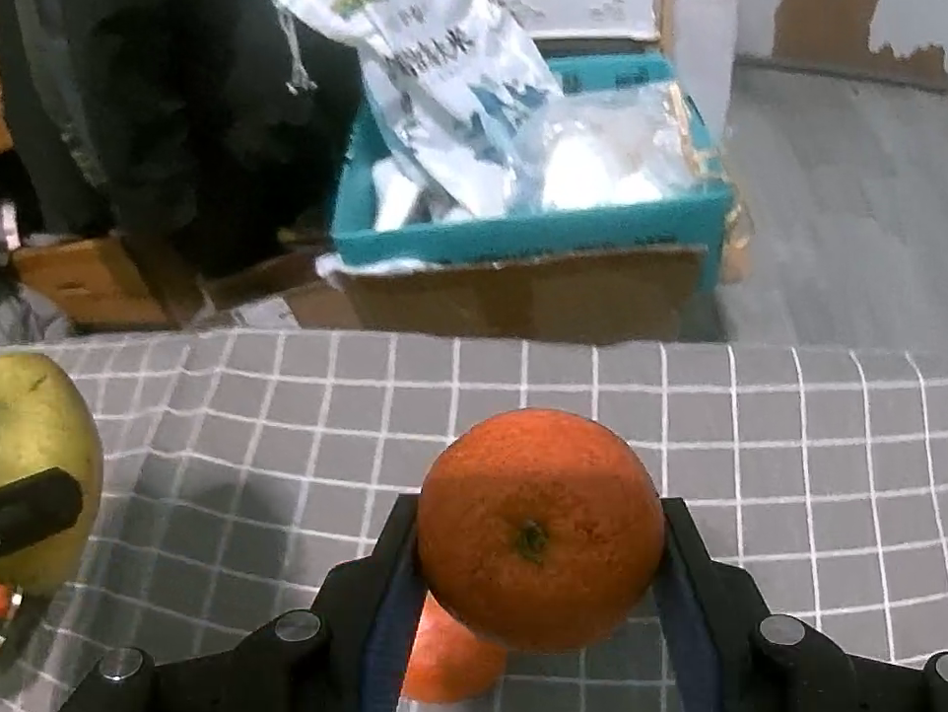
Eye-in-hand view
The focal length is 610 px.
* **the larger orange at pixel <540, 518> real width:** 4.0 centimetres
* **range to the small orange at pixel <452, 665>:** 22.8 centimetres
